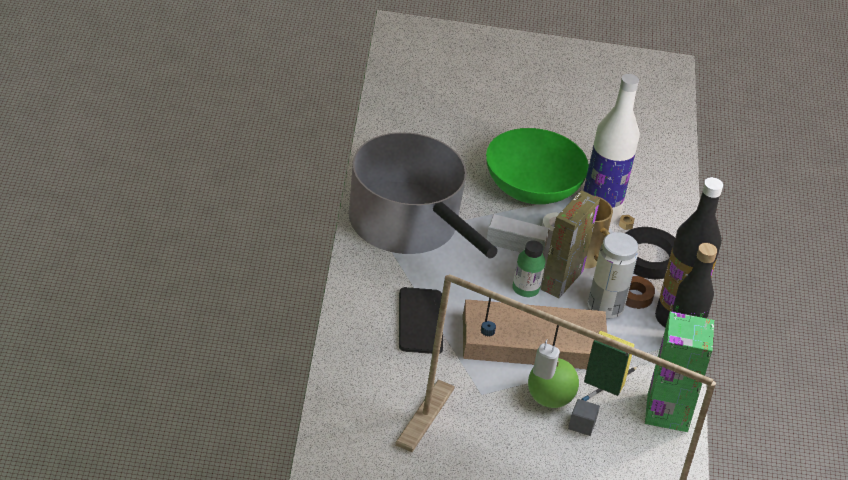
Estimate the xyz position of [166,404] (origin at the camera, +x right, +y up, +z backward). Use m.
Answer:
(-0.547, -0.350, -4.111)

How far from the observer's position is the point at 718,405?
4298 millimetres

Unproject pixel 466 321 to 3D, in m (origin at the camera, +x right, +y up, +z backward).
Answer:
(0.071, -0.135, -3.214)

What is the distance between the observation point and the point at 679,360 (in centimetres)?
303.3

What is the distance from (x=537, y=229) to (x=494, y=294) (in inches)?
21.91

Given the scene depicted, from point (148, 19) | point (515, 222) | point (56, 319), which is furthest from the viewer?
point (148, 19)

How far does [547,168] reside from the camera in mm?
3591

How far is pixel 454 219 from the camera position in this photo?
10.737 ft

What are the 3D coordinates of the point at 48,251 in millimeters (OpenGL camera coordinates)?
(-859, -26, -4425)

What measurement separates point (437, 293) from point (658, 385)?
1.441 ft

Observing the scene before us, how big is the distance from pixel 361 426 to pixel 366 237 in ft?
1.45

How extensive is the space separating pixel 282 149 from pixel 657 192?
144.7 cm

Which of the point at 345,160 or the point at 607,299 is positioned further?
the point at 345,160

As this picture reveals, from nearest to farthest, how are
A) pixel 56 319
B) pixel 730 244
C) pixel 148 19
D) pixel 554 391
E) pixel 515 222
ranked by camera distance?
pixel 554 391 < pixel 515 222 < pixel 56 319 < pixel 730 244 < pixel 148 19

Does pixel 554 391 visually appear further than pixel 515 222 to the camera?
No

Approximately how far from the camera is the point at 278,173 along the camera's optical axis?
4726mm

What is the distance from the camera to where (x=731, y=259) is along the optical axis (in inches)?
184.17

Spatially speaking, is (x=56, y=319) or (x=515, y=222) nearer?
(x=515, y=222)

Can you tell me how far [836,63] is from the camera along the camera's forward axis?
5356 mm

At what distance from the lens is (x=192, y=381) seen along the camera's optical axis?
4170 mm

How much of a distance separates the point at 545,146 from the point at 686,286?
1.773ft

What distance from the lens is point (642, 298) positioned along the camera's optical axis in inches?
131.28

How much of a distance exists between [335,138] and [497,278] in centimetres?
156.9
